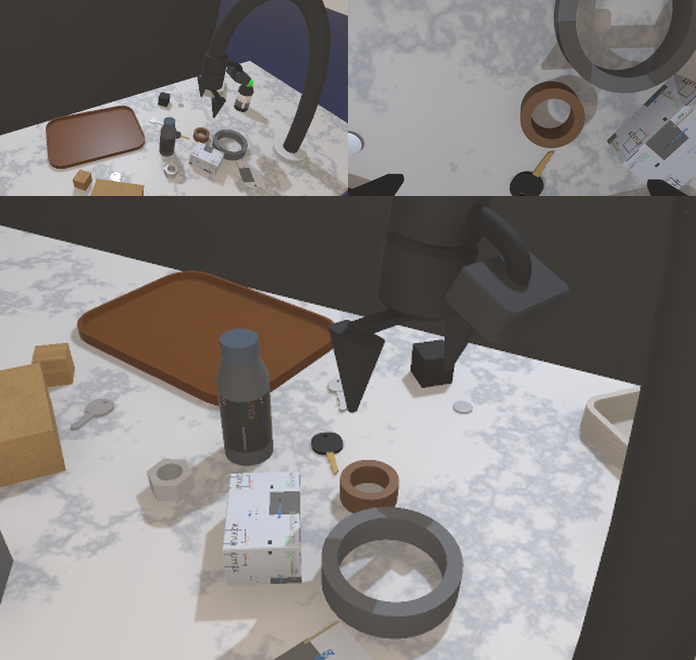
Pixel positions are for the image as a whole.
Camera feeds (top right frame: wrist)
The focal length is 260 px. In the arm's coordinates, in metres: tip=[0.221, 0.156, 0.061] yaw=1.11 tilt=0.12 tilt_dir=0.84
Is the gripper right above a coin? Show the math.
Coin: pixel (353, 143)
Where the gripper would land: (524, 108)
Error right in the image ≈ -0.130 m
Error up in the image ≈ -0.033 m
Image right, in the arm's axes = (cos(yaw), sin(yaw)) = (cos(1.11), sin(1.11)) = (0.445, 0.896)
Image up, in the arm's axes = (-sin(yaw), cos(yaw)) = (-0.896, 0.445)
Move = error right × image right + error up × image up = -0.130 × (0.445, 0.896) + (-0.033) × (-0.896, 0.445) = (-0.028, -0.131) m
Target = tip + move = (0.221, 0.156) + (-0.028, -0.131) = (0.193, 0.025) m
Length of the move = √((-0.028)² + (-0.131)²) = 0.134 m
Lined up (within 0.02 m)? 0.134 ≥ 0.02, so no
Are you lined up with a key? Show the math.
Key: pixel (530, 182)
Where the gripper would land: (524, 108)
Error right in the image ≈ 0.003 m
Error up in the image ≈ -0.074 m
Image right, in the arm's axes = (cos(yaw), sin(yaw)) = (cos(1.11), sin(1.11)) = (0.445, 0.896)
Image up, in the arm's axes = (-sin(yaw), cos(yaw)) = (-0.896, 0.445)
Move = error right × image right + error up × image up = 0.003 × (0.445, 0.896) + (-0.074) × (-0.896, 0.445) = (0.068, -0.030) m
Target = tip + move = (0.221, 0.156) + (0.068, -0.030) = (0.289, 0.126) m
Length of the move = √(0.068² + (-0.030)²) = 0.074 m
Lined up (within 0.02 m)? 0.074 ≥ 0.02, so no
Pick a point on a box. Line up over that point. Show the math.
Box: pixel (675, 133)
Where the gripper would land: (524, 108)
Error right in the image ≈ 0.104 m
Error up in the image ≈ -0.013 m
Image right, in the arm's axes = (cos(yaw), sin(yaw)) = (cos(1.11), sin(1.11)) = (0.445, 0.896)
Image up, in the arm's axes = (-sin(yaw), cos(yaw)) = (-0.896, 0.445)
Move = error right × image right + error up × image up = 0.104 × (0.445, 0.896) + (-0.013) × (-0.896, 0.445) = (0.058, 0.087) m
Target = tip + move = (0.221, 0.156) + (0.058, 0.087) = (0.279, 0.243) m
Length of the move = √(0.058² + 0.087²) = 0.105 m
Lined up to begin with (within 0.02 m)? 0.105 ≥ 0.02, so no
